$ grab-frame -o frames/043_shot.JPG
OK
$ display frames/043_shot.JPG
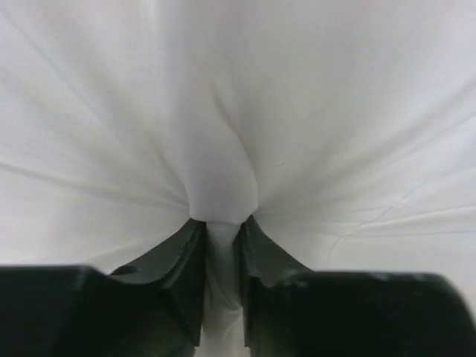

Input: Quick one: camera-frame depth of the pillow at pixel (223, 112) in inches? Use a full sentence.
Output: The pillow at pixel (223, 112) is at a depth of 4.8 inches.
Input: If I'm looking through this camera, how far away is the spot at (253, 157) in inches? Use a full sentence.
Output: From the viewpoint of this photo, the spot at (253, 157) is 5.2 inches away.
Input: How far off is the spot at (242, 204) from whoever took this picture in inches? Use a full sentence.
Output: Along the camera's viewing axis, the spot at (242, 204) is 5.3 inches out.
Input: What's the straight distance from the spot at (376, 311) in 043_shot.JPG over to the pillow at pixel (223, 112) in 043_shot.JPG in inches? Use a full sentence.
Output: In the real scene, the spot at (376, 311) in 043_shot.JPG and the pillow at pixel (223, 112) in 043_shot.JPG are separated by 4.1 inches, point to point.
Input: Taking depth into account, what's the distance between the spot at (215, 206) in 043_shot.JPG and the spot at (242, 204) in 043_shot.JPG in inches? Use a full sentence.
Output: Between the spot at (215, 206) in 043_shot.JPG and the spot at (242, 204) in 043_shot.JPG, the distance is 0.5 inches.
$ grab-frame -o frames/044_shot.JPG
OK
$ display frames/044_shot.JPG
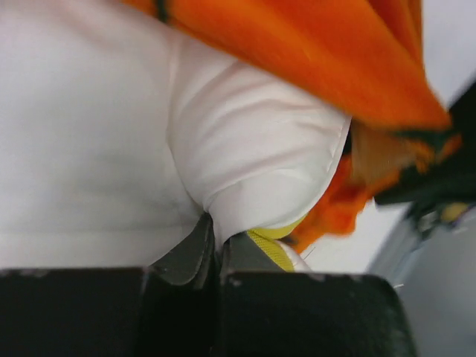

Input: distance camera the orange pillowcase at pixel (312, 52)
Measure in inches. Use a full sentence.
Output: Measured from the camera, the orange pillowcase at pixel (312, 52) is 4.8 inches away.
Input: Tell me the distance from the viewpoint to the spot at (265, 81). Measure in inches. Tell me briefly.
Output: The spot at (265, 81) is at a depth of 5.1 inches.
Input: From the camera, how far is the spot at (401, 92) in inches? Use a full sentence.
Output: In camera coordinates, the spot at (401, 92) has a depth of 5.1 inches.
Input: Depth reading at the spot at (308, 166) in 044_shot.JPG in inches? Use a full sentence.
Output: The range from the camera to the spot at (308, 166) in 044_shot.JPG is 5.4 inches.
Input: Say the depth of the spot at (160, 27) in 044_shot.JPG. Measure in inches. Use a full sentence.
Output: The camera is separated from the spot at (160, 27) in 044_shot.JPG by 5.5 inches.
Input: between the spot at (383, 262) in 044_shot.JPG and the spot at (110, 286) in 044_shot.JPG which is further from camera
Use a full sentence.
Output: Given the spot at (383, 262) in 044_shot.JPG and the spot at (110, 286) in 044_shot.JPG, the farther one from the lens is the spot at (383, 262) in 044_shot.JPG.
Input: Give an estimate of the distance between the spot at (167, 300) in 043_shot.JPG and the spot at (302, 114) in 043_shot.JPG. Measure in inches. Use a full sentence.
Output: distance from the spot at (167, 300) in 043_shot.JPG to the spot at (302, 114) in 043_shot.JPG is roughly 3.8 inches
